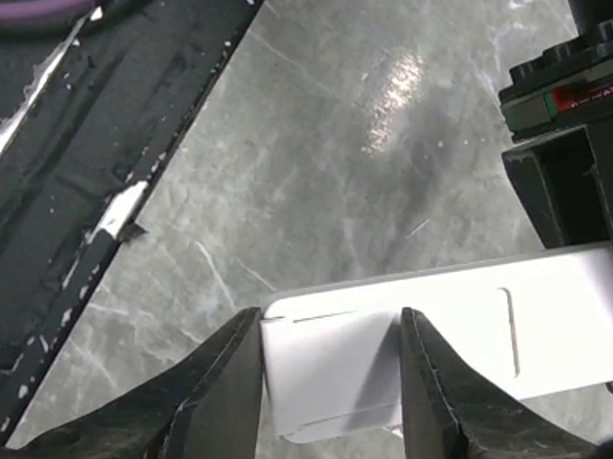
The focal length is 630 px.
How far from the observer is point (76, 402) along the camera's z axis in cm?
29.7

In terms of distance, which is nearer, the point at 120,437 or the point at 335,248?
the point at 120,437

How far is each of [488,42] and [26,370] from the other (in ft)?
0.955

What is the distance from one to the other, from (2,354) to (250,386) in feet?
0.671

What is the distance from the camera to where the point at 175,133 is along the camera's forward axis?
0.312 meters

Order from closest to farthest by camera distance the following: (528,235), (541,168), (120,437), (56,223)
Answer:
1. (120,437)
2. (541,168)
3. (56,223)
4. (528,235)

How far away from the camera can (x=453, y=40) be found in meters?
0.346

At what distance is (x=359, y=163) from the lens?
0.332 meters

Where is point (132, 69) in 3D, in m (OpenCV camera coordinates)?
(-0.082, -0.075, 0.307)

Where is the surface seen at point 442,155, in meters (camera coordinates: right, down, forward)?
(0.075, -0.040, 0.342)

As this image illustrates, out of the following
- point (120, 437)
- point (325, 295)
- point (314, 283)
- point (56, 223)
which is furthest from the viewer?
point (314, 283)

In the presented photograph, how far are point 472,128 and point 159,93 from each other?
16.7 cm

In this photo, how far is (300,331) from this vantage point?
14.7 centimetres

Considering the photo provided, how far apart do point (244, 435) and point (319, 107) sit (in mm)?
232

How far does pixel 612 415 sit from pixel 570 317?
255mm

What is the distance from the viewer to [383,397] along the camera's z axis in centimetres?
15.0

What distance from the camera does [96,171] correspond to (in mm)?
302

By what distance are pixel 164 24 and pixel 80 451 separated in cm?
27.1

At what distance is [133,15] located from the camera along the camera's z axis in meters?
0.306

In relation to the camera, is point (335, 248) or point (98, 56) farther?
point (335, 248)

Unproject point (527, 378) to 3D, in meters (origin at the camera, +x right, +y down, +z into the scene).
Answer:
(0.056, 0.037, 0.153)

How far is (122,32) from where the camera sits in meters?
0.305

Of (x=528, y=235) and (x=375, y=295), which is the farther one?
(x=528, y=235)
